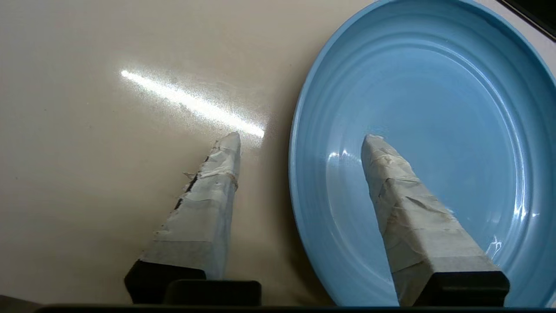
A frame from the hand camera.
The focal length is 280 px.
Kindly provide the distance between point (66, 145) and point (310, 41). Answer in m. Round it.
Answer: 0.13 m
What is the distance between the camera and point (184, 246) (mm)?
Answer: 81 mm
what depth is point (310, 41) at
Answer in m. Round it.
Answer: 0.16 m
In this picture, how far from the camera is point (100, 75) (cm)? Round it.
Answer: 13 cm
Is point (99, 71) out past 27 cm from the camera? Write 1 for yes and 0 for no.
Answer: 0
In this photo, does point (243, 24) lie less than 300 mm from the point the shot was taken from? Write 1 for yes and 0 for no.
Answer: 1
